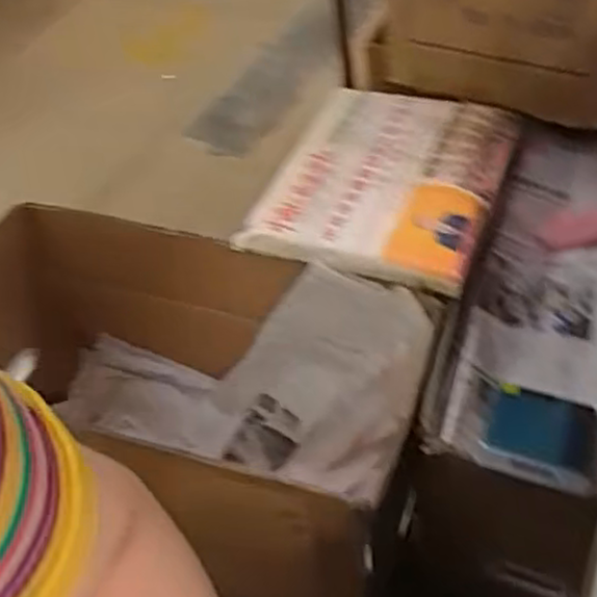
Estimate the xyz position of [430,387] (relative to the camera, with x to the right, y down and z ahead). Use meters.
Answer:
(0.152, 0.102, 0.878)

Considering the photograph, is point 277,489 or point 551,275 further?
point 551,275

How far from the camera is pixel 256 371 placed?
3.710ft

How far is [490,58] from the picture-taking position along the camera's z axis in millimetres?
1055

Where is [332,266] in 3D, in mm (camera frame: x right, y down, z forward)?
(41, -39, 929)

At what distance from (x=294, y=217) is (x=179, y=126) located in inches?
48.49

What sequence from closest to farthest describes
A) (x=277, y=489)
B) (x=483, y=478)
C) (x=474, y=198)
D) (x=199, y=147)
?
(x=277, y=489) → (x=483, y=478) → (x=474, y=198) → (x=199, y=147)

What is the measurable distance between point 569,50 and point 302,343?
53.5cm

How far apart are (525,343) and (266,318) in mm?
350

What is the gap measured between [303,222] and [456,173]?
217mm

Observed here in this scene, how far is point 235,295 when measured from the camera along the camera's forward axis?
3.562 ft

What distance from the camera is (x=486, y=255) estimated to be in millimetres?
984

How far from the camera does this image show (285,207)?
967 millimetres

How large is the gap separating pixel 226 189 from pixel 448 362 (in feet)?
3.97

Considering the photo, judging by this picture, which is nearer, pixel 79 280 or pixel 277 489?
pixel 277 489

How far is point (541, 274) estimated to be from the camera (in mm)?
970

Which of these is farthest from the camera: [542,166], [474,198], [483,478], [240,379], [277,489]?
[240,379]

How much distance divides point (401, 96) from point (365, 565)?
26.05 inches

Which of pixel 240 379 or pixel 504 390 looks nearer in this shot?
pixel 504 390

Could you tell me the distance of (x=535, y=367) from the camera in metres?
0.88

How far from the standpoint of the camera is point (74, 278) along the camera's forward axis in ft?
3.92

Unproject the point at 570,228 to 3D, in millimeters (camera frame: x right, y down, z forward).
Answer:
(358, -92, 988)

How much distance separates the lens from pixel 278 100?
2.10 metres
